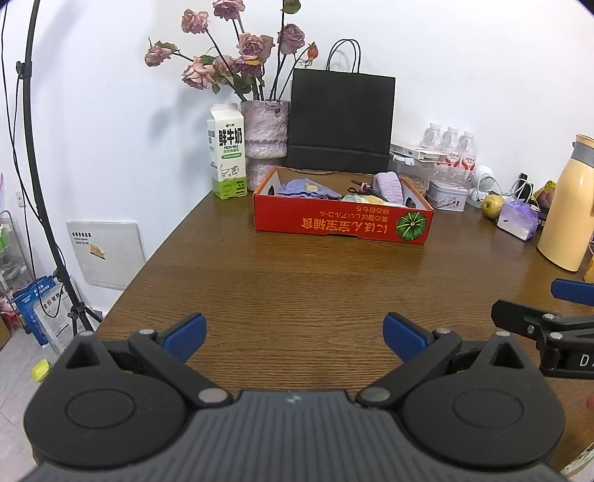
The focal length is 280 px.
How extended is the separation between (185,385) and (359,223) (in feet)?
1.462

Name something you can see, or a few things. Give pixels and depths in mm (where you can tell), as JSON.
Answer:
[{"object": "milk carton", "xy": [227, 153], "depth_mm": 610}, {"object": "brown wooden table", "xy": [297, 281], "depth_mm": 377}, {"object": "light stand", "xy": [36, 185]}, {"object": "lilac roll", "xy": [388, 184], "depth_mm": 601}, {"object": "red cardboard box", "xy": [341, 224], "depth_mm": 482}, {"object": "purple cloth", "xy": [304, 188], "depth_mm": 535}]

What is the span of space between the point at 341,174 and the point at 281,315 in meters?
0.445

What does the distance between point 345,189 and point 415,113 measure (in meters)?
0.327

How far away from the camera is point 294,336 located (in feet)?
0.948

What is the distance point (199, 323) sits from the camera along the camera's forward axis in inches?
5.01

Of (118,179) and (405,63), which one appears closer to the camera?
(405,63)

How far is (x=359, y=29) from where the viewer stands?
0.569 metres

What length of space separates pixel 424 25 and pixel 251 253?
0.781m

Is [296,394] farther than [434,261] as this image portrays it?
No

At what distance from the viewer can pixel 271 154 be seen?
64.6cm

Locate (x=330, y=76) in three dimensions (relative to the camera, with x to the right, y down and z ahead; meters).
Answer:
(0.084, -0.404, 0.566)

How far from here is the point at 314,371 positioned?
24.8 cm

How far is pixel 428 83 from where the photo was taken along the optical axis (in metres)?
0.627

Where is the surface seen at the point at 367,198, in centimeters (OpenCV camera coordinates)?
(14.0, -9.5, 51.8)

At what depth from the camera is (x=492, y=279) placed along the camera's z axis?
1.268ft

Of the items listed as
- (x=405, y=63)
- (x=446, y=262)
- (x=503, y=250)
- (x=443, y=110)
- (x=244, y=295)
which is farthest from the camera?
(x=443, y=110)

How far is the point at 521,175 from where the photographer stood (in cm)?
70.9
